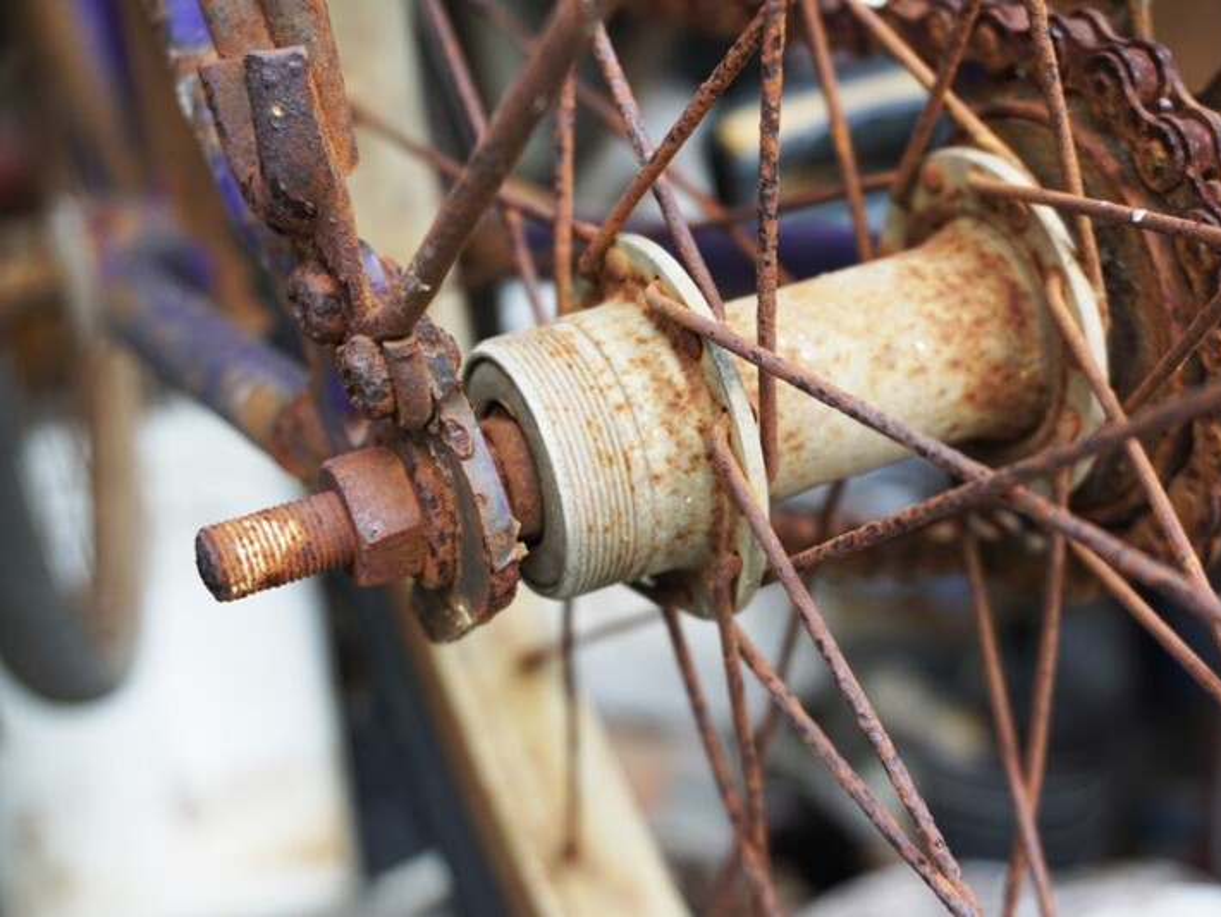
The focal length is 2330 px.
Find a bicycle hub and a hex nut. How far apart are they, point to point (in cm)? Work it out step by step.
Bicycle hub: at (659, 398), depth ≈ 31.8 cm
Hex nut: at (379, 513), depth ≈ 31.1 cm
Difference in the image plane ≈ 4.1 cm
Depth difference = 31.8 − 31.1 = 0.7 cm
Total distance = √(difference in the image plane² + depth difference²) = √(4.1² + 0.7²) = 4.2 cm
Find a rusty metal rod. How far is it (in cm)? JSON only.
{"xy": [1197, 582], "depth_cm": 31.7}
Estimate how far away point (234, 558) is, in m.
0.305
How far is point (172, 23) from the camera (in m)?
0.361
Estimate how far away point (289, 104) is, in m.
0.291
